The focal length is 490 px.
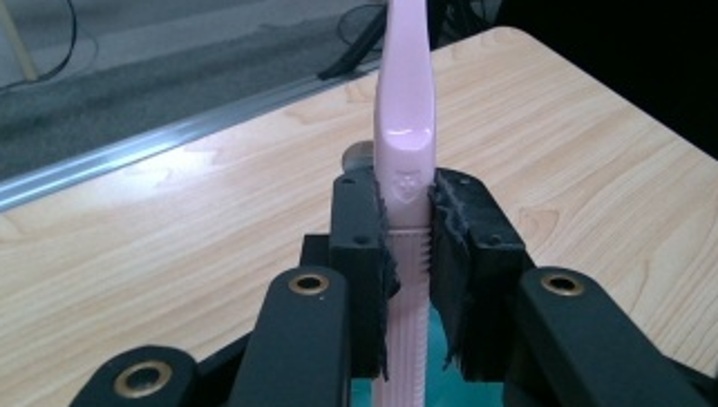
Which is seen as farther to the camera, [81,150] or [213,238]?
[81,150]

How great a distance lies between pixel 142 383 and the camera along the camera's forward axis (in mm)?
60

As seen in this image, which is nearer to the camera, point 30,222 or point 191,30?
point 30,222

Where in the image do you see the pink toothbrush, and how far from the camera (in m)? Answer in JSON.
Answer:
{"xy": [408, 137], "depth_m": 0.093}

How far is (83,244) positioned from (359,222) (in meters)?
0.249

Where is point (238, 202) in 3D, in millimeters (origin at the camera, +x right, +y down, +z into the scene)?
(-77, -1, 310)

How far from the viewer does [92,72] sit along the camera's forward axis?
134.0 centimetres

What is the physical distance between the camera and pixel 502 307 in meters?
0.079

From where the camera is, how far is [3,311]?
0.245 m

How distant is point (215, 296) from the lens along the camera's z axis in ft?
0.877

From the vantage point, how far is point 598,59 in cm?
120.7

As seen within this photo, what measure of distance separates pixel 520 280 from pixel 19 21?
180.4 centimetres

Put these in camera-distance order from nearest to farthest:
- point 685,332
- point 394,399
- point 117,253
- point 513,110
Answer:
point 394,399 → point 117,253 → point 685,332 → point 513,110

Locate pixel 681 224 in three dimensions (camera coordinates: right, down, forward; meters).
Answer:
(0.237, 0.016, 0.356)

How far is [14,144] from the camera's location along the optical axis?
114.6cm

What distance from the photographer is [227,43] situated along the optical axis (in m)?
1.520

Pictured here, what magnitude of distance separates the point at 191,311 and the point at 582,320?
0.762ft

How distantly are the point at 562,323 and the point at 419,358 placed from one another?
0.044 meters
